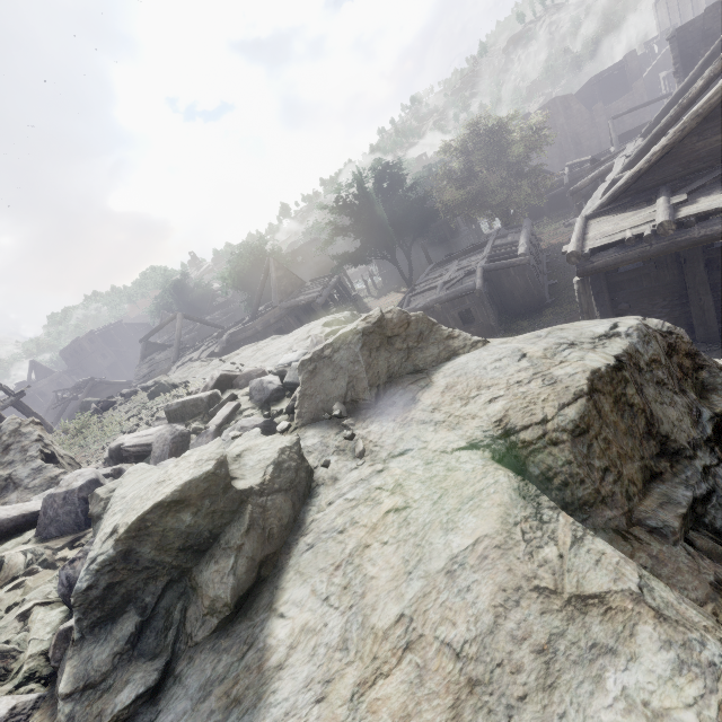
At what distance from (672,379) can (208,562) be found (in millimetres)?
3175

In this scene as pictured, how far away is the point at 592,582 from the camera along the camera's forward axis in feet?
4.13

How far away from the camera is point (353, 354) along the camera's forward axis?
3.14 metres

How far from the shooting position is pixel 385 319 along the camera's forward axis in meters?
3.31

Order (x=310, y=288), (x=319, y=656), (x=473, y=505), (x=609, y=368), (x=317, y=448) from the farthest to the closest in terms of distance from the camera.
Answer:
(x=310, y=288) → (x=317, y=448) → (x=609, y=368) → (x=473, y=505) → (x=319, y=656)

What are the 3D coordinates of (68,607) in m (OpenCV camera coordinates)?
(-1.92, 1.62, 2.37)

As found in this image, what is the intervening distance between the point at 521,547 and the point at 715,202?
12.2 m

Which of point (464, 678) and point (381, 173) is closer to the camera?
point (464, 678)

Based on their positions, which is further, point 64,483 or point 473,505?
point 64,483

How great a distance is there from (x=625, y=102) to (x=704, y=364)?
7353 centimetres

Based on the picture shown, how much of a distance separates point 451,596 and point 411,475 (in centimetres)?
76

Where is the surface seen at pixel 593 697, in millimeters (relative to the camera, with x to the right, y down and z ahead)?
(650, 939, 1007)

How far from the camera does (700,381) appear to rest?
2.76m

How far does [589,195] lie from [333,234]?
2080 cm

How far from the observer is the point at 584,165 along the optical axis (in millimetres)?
39125

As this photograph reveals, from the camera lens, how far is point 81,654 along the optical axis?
1775mm

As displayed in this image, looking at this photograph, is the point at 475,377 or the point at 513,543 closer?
the point at 513,543

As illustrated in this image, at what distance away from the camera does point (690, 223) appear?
9234mm

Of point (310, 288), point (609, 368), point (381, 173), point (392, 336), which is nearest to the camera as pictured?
point (609, 368)

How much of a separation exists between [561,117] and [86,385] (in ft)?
247

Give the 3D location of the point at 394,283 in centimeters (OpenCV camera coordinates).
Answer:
(424, -985, 4603)

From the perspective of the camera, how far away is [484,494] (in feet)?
5.58

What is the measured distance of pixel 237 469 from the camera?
2279 mm
